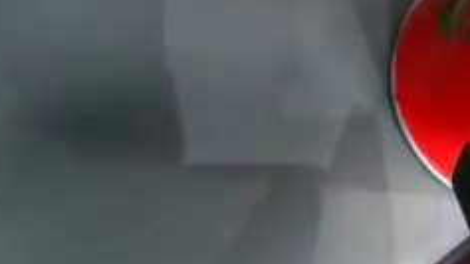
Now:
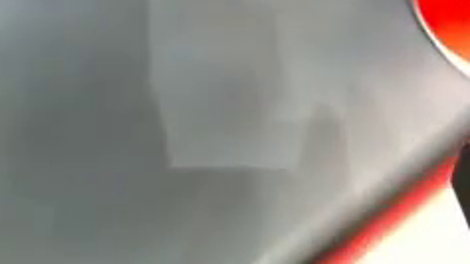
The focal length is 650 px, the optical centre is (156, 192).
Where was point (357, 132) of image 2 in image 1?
[390, 225]
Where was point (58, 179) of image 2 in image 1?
out of view
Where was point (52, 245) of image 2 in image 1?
out of view
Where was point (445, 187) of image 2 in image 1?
out of view
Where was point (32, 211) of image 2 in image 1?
out of view
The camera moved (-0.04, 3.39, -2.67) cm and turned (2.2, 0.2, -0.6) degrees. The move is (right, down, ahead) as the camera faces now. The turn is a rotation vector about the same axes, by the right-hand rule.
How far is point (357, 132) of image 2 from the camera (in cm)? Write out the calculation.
Match in image 1: (390, 225)
Lens distortion: small
With the camera's turn undone = (390, 225) rotated by (-2.2, -0.2, 0.6) degrees = (388, 252)
Parallax in y = 252 - 132 = 120 px
Pixels from centre = 252 - 192 = 60 px
Depth = (focal length * move down - pixels from centre * move ahead) / parallax = (650 * 3.39 - 60 * (-2.67)) / 120 = (2203.5 - (-160.2)) / 120 = 2363.7 / 120 = 19.7 cm
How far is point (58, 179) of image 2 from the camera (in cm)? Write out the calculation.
Match in image 1: out of view, so can't triangulate
Depth: about 19.2 cm
